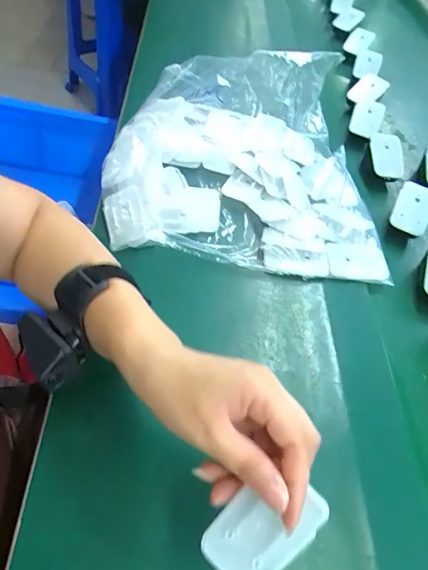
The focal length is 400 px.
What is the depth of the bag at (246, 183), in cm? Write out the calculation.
Endpoints: (103, 214), (369, 214)
Real span ~ 31.6 cm
Apparent span = 369 - 103 = 266 px
Distance from the camera = focal length * real span / apparent span = 400 * 31.6 / 266 = 47.5 cm
